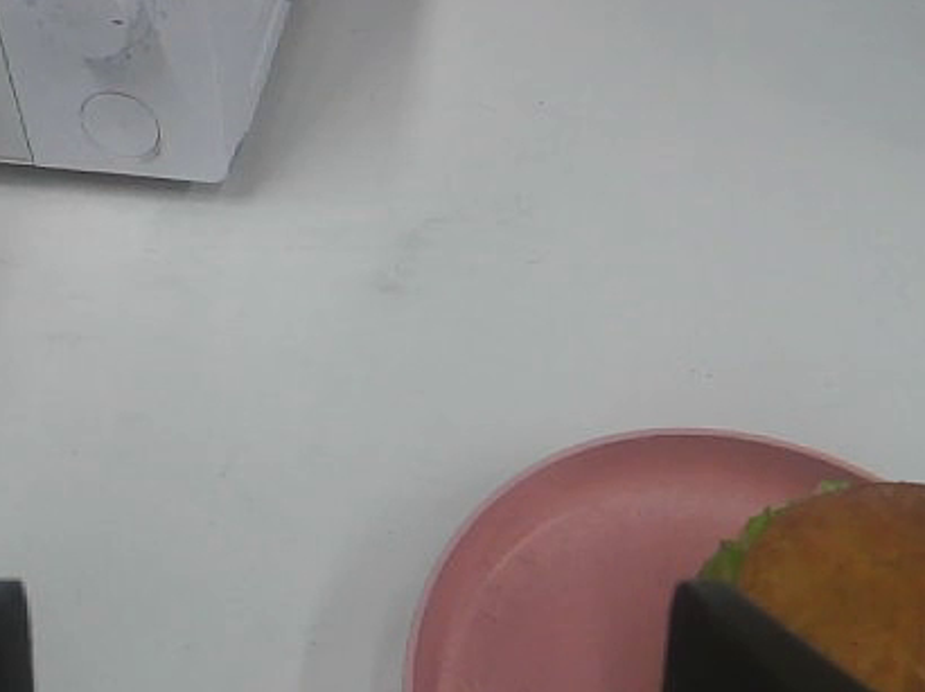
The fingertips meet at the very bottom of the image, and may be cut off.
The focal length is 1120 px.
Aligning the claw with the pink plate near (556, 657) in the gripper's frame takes 0.071 m right and 0.148 m down.
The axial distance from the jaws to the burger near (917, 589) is 0.144 m.
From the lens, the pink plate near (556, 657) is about 0.367 m away.
